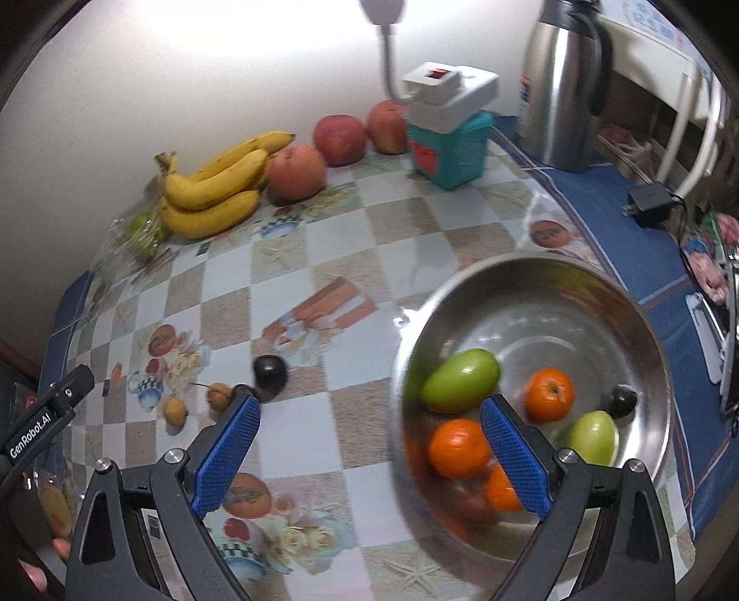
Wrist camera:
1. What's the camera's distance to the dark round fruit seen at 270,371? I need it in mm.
204
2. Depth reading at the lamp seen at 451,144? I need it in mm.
233
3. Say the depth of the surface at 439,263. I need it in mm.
241
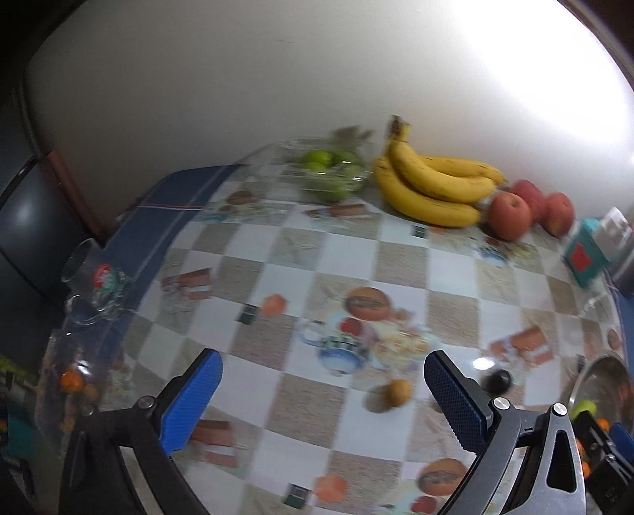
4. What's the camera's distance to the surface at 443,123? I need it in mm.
308
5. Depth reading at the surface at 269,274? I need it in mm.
293
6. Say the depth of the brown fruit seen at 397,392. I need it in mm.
183
